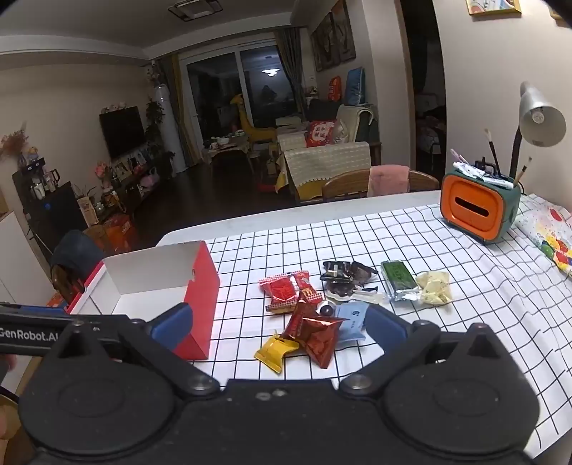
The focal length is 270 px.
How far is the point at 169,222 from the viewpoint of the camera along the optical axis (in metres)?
2.675

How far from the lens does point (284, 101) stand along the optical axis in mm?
4435

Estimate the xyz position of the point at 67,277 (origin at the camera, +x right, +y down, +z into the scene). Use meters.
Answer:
(-0.821, 0.127, 0.777)

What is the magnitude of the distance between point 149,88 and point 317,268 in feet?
16.647

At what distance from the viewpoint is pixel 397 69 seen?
1712 mm

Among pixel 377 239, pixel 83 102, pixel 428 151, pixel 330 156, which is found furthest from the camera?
pixel 428 151

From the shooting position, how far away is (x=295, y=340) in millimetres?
374

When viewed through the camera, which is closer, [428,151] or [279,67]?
[428,151]

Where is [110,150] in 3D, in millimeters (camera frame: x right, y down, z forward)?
(-2304, -1268, 2907)

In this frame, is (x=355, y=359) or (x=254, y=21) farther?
(x=254, y=21)

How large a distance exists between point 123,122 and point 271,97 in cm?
263.1

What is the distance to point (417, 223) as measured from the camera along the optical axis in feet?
2.048

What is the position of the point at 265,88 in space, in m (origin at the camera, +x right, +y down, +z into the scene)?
(-0.276, -2.837, 4.299)

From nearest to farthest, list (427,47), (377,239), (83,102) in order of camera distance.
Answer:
(377,239) < (83,102) < (427,47)

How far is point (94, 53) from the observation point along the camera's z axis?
2083mm

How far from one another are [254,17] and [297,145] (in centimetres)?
293.8

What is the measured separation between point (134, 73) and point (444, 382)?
5101 mm

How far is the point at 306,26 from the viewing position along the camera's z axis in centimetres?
342.9

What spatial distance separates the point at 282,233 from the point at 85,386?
2.134 feet

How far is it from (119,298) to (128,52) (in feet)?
14.500

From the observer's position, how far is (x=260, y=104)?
175.53 inches

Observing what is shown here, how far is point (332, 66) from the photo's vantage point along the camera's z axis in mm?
2825

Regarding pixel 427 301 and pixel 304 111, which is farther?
pixel 304 111
